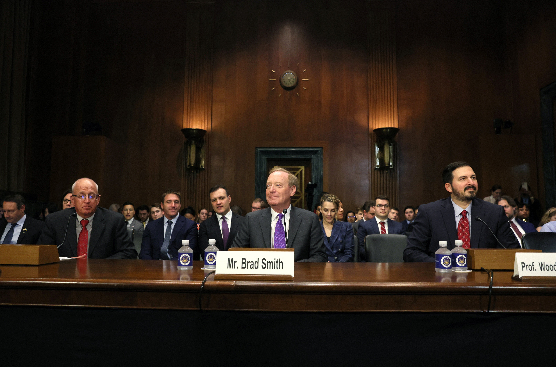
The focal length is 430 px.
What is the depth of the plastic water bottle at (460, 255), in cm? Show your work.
Endpoints: (458, 239), (459, 271)
Actual size: about 13.5 cm
Size in the image = sqrt((459 - 458)^2 + (271 - 239)^2) = 32 px
Depth = focal length * actual size / size in the image = 430 * 13.5 / 32 = 181.4 cm
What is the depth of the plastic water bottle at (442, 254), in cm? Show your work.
Endpoints: (443, 240), (443, 272)
Actual size: about 13.4 cm
Size in the image = 272 - 240 = 32 px
Depth = focal length * actual size / size in the image = 430 * 13.4 / 32 = 180.1 cm
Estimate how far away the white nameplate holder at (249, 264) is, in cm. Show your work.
Endpoints: (215, 264), (294, 264)
Actual size: about 28.7 cm
Size in the image = 294 - 215 = 79 px
Depth = focal length * actual size / size in the image = 430 * 28.7 / 79 = 156.2 cm
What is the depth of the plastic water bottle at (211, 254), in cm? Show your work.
Endpoints: (212, 239), (209, 269)
Actual size: about 13.7 cm
Size in the image = sqrt((212 - 209)^2 + (269 - 239)^2) = 30 px
Depth = focal length * actual size / size in the image = 430 * 13.7 / 30 = 196.4 cm
